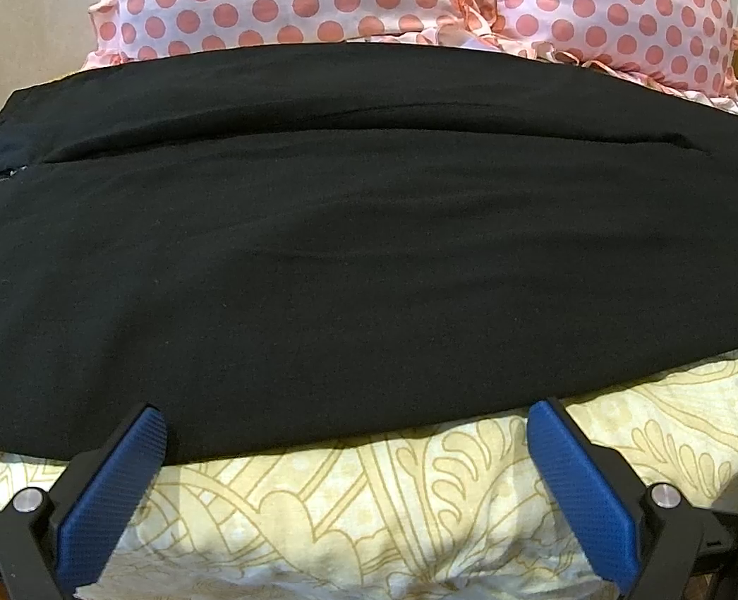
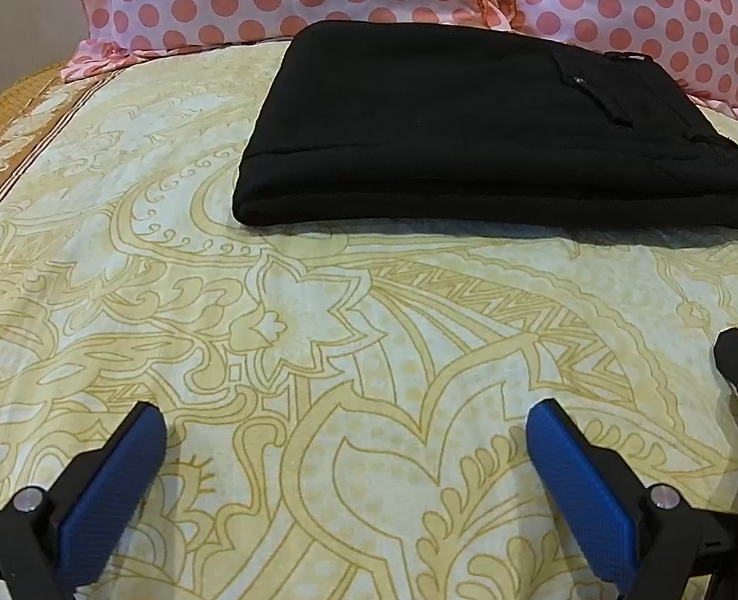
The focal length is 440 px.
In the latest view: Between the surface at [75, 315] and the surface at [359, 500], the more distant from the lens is the surface at [75, 315].
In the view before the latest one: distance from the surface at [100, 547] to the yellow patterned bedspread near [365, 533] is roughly 6 centimetres
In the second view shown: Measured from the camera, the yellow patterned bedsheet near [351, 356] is 13 centimetres away.
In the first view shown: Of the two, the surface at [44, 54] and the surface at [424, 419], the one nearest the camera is the surface at [424, 419].
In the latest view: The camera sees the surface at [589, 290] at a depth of 15 centimetres.
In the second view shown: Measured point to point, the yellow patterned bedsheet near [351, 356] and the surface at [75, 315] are 11 centimetres apart.
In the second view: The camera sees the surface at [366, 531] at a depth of 10 centimetres.
